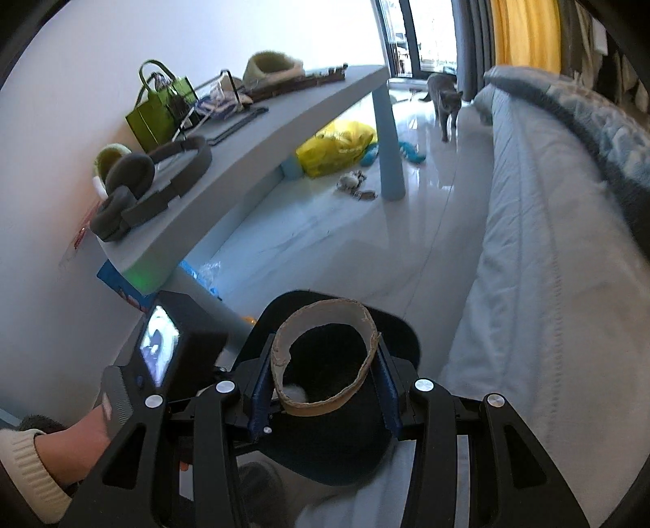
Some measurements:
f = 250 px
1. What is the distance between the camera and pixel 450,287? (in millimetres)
586 millimetres
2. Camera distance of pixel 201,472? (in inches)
1.6 inches
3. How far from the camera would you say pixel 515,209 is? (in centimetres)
24.1 centimetres
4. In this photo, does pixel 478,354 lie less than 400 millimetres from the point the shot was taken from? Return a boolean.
true
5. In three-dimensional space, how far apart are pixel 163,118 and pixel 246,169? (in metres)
0.446 metres
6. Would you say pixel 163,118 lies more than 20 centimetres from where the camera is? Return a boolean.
true
